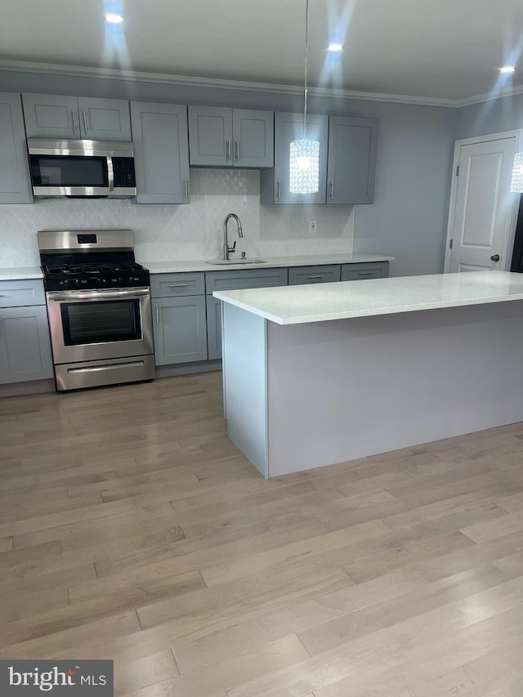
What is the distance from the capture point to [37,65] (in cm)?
392

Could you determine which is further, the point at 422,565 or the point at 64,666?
the point at 422,565

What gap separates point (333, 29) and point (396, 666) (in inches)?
138

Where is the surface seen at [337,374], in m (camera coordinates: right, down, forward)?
(0.41, 0.14, 2.80)

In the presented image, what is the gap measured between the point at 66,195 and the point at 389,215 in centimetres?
336

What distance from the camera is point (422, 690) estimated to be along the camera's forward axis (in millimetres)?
1510

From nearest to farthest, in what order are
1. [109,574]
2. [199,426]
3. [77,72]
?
[109,574] < [199,426] < [77,72]

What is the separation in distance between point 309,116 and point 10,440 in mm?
3672

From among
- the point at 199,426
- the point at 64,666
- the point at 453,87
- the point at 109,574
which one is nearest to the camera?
the point at 64,666

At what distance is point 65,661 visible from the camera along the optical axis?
163 centimetres

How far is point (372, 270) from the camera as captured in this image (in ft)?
16.7

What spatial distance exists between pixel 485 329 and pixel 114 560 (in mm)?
2487

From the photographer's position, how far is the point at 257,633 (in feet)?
5.67

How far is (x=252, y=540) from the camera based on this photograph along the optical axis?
2.23 m

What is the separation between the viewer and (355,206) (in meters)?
5.42

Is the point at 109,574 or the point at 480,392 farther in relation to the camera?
the point at 480,392

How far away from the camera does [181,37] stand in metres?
3.40

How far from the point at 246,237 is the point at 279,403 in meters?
2.73

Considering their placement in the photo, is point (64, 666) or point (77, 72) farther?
point (77, 72)

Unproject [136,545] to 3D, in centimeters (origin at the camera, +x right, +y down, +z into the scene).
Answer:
(-54, 85, 221)

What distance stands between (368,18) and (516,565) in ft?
10.2

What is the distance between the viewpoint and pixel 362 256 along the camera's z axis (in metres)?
5.17

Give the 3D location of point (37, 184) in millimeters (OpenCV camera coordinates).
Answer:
(-1703, -1251, 3893)
